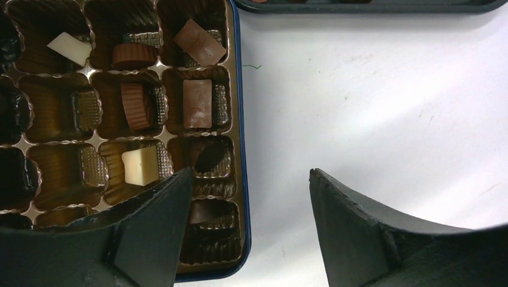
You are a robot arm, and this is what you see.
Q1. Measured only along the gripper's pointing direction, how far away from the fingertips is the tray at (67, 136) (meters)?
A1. It's 0.033 m.

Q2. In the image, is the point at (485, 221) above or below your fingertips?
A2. In the image, the point at (485, 221) is below the fingertips.

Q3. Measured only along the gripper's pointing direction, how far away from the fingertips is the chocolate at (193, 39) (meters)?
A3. It's 0.087 m.

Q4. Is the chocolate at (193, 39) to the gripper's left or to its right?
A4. It's left for the chocolate at (193, 39).

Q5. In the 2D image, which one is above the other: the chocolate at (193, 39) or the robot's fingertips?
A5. The chocolate at (193, 39) appears above the robot's fingertips in the 2D image.

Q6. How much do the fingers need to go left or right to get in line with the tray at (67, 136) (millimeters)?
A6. 124 mm to the left or so.

